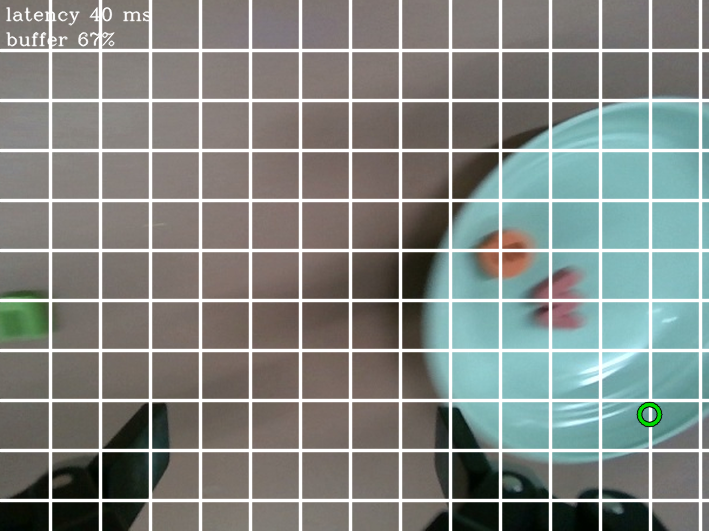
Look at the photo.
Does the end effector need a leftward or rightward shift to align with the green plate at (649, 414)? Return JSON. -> {"value": "right"}
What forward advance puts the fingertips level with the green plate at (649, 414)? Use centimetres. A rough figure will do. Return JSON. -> {"value_cm": 10}
